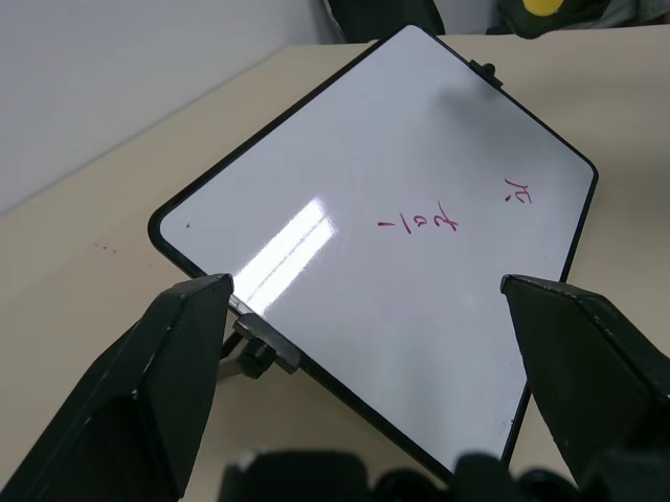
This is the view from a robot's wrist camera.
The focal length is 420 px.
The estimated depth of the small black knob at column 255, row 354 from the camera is 17.1 centimetres.
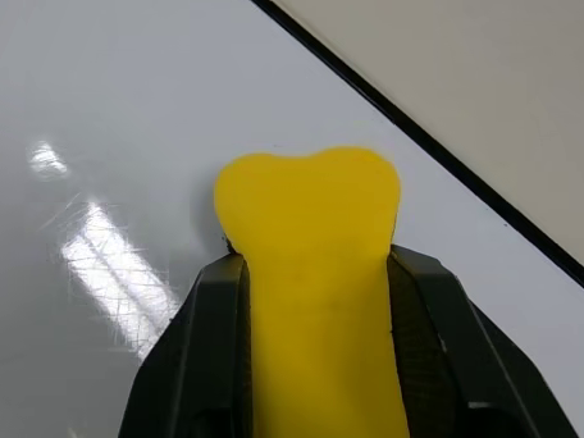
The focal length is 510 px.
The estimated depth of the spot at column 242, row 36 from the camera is 13.2 centimetres.
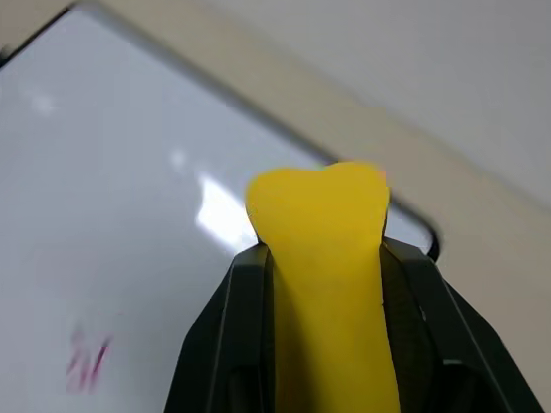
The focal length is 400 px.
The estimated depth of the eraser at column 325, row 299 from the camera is 8.8 centimetres.
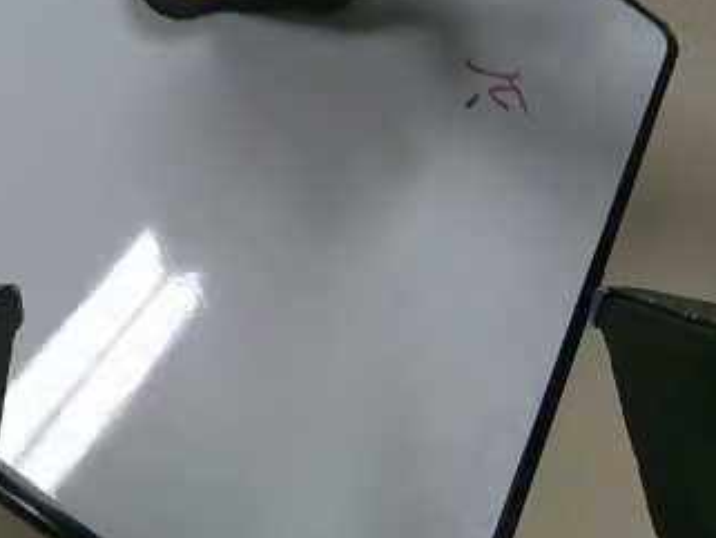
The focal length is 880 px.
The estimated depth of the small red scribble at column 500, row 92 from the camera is 28.5 centimetres.
